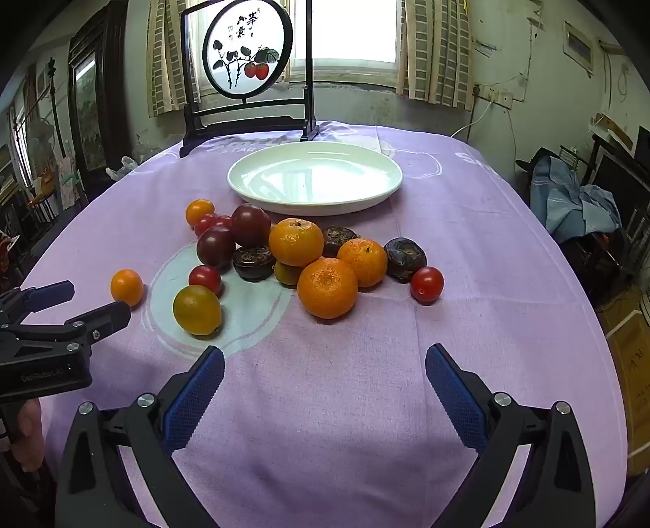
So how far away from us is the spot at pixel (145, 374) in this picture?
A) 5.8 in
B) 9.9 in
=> A
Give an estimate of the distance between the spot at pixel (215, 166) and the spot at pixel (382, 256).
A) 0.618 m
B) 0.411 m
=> B
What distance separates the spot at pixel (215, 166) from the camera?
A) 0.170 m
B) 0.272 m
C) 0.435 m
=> C
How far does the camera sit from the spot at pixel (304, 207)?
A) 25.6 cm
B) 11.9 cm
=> A
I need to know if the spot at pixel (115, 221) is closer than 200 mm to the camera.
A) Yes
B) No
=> B
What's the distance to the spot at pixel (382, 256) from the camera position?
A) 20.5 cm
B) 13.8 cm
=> A
